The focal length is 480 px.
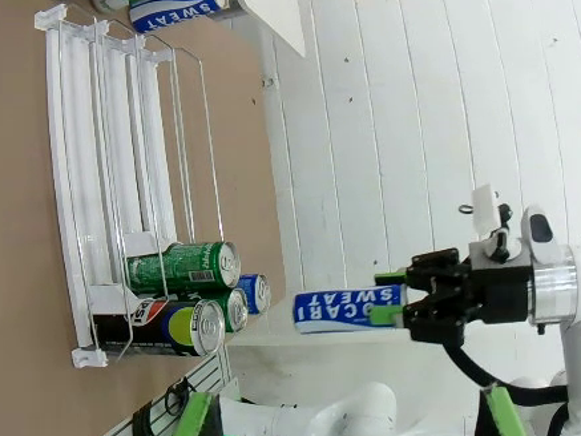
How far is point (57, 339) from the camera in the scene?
0.432 m

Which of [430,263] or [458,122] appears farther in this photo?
[458,122]

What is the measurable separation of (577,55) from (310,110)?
1.152m

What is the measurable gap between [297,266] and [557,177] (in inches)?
45.19

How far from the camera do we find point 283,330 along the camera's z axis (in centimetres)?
211.2

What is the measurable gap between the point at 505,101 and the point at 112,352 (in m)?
1.749

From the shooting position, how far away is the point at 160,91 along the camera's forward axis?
2.195 feet

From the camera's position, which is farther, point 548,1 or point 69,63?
point 548,1

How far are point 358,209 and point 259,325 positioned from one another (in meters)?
0.693

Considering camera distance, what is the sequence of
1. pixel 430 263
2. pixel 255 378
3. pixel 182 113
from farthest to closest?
pixel 255 378
pixel 182 113
pixel 430 263

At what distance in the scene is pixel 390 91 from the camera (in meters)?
1.871

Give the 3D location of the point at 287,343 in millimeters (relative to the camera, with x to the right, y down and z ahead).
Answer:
(-11, 557, 2094)

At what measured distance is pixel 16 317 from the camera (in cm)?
38.7

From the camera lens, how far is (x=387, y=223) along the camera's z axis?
75.37 inches

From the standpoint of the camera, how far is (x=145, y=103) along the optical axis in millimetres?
617

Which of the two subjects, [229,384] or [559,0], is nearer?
[229,384]

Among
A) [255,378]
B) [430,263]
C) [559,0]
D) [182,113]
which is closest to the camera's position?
[430,263]

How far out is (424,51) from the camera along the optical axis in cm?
181.2

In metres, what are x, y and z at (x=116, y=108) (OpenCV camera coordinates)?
(-0.211, -0.136, 0.554)

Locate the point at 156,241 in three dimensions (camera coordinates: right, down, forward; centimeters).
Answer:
(-16.2, 2.7, 56.7)

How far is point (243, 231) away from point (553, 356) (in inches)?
58.22

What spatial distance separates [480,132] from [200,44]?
1.324m

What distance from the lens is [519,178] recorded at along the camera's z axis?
1.738m
